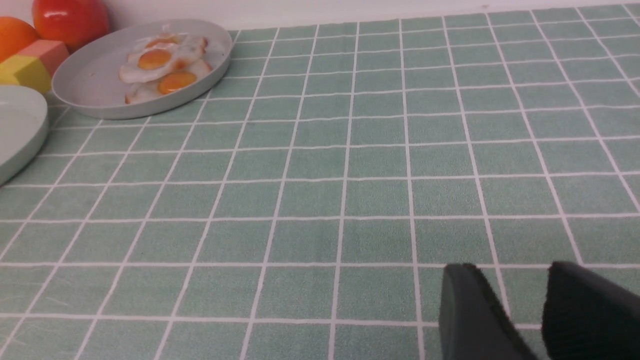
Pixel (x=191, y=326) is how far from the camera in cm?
27.0cm
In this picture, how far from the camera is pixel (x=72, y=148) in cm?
41.9cm
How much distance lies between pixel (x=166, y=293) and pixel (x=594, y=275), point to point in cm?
25.3cm
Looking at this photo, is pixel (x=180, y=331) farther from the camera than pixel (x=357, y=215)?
No
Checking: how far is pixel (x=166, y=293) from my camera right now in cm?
28.9cm
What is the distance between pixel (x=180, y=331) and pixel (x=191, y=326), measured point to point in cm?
0.7cm
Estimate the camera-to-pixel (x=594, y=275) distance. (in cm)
9.9cm
